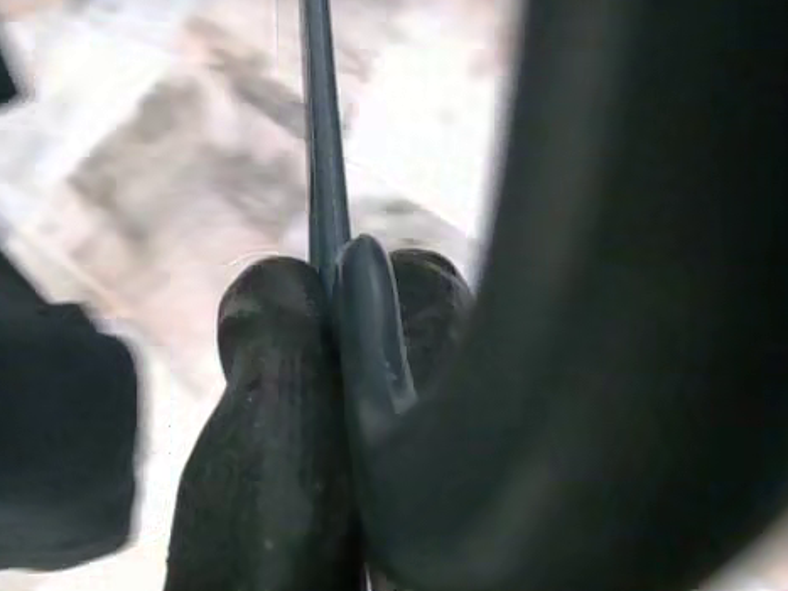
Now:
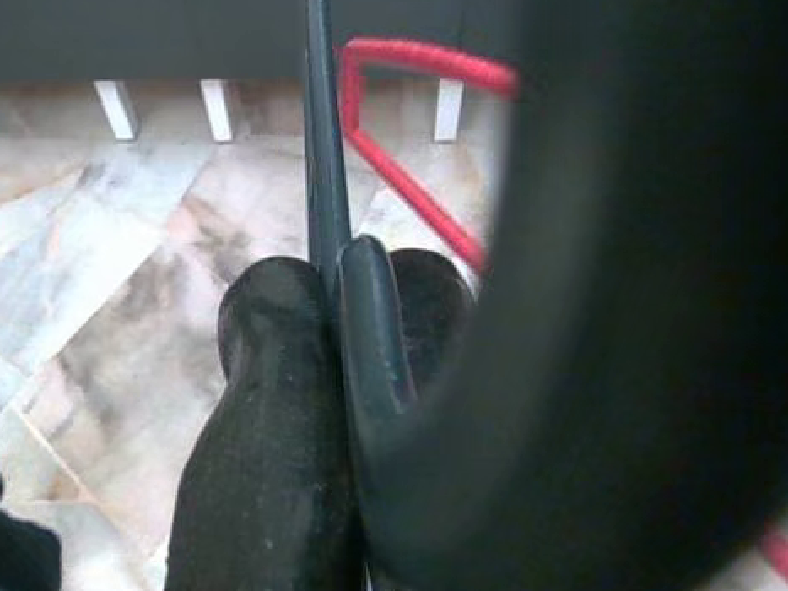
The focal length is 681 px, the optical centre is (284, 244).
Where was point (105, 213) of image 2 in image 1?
[104, 39]
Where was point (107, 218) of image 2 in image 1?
[107, 43]
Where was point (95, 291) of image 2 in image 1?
[103, 115]
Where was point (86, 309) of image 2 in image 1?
[97, 133]
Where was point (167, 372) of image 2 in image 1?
[194, 189]
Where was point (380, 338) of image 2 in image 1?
moved
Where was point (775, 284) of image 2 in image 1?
on the gripper
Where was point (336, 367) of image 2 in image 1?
on the gripper
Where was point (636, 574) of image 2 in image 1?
on the gripper
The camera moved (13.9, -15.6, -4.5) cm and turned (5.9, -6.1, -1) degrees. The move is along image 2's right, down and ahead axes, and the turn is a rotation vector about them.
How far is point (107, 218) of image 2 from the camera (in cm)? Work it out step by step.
Same point in image 1: (107, 43)
Lens distortion: small
Corrected for the turn = (107, 43) rotated by (-5.9, 6.1, 1) degrees = (189, 118)
Disparity in y = 118 − 218 = -100 px
Pixels from centre = 118 − 244 = -126 px
Depth = (focal length × move down − pixels from centre × move ahead) / disparity = (681 × (-15.6) − (-126) × (-4.5)) / (-100) = (-10623.6 − 567) / (-100) = -11190.6 / (-100) = 111.9 cm
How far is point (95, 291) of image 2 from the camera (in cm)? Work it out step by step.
Same point in image 1: (103, 115)
Lens distortion: small
Corrected for the turn = (103, 115) rotated by (-5.9, 6.1, 1) degrees = (182, 186)
Disparity in y = 186 − 291 = -105 px
Pixels from centre = 186 − 244 = -58 px
Depth = (focal length × move down − pixels from centre × move ahead) / disparity = (681 × (-15.6) − (-58) × (-4.5)) / (-105) = (-10623.6 − 261) / (-105) = -10884.6 / (-105) = 103.7 cm
